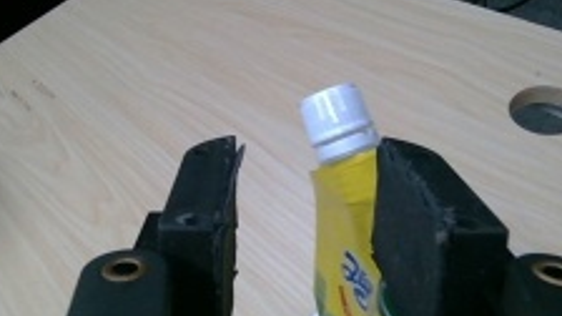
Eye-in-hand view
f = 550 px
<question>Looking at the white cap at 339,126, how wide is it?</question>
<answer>0.8 inches.</answer>
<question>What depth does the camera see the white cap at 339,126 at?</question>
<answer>6.2 inches.</answer>
